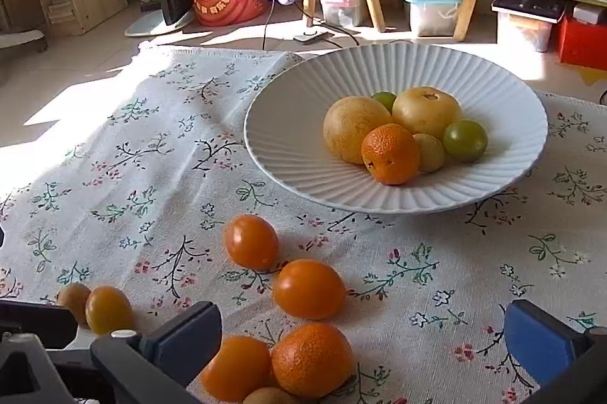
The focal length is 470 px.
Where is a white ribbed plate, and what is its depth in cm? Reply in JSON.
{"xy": [283, 137], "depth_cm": 32.3}
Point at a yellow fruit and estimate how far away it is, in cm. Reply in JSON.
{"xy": [350, 117], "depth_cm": 30.8}
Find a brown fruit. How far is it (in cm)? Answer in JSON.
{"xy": [74, 296], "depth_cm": 23.2}
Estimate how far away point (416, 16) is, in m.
1.218
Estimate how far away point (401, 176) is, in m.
0.284
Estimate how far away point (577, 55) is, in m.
1.092
